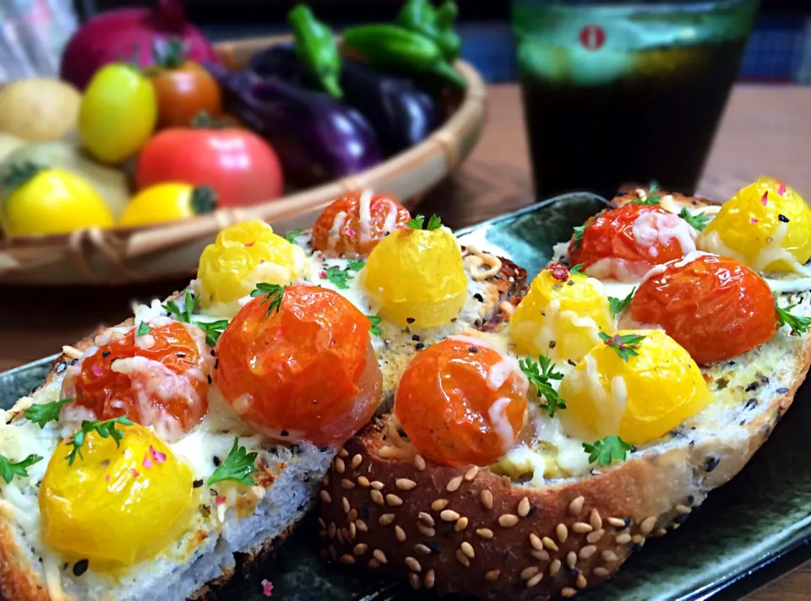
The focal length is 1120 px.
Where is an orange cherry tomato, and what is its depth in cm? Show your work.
Location: (300, 365)
Edges: (225, 330), (378, 404)
Span in pixels = sqrt((378 - 225)**2 + (404 - 330)**2) = 170 px
True span ~ 3.4 cm
Depth = focal length * true span / span in pixels = 1120 * 3.4 / 170 = 22.4 cm
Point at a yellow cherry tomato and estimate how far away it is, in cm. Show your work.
Location: (115, 499)
Edges: (42, 519), (193, 479)
Span in pixels = sqrt((193 - 42)**2 + (519 - 479)**2) = 156 px
True span ~ 2.8 cm
Depth = focal length * true span / span in pixels = 1120 * 2.8 / 156 = 20.1 cm
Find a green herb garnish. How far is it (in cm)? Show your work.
Location: (542, 381)
Edges: (530, 357), (557, 409)
Span in pixels = sqrt((557 - 530)**2 + (409 - 357)**2) = 59 px
True span ~ 1.2 cm
Depth = focal length * true span / span in pixels = 1120 * 1.2 / 59 = 22.8 cm
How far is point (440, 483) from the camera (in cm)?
22.3
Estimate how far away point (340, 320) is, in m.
0.226
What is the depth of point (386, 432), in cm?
23.7
